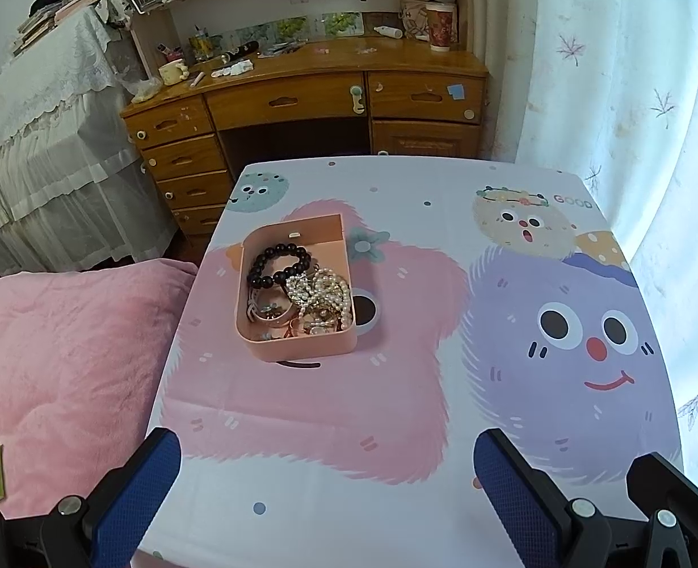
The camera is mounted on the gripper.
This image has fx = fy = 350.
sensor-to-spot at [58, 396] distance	50.1 cm
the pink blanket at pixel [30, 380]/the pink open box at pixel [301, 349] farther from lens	the pink blanket
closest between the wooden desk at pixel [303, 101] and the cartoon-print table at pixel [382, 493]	the cartoon-print table
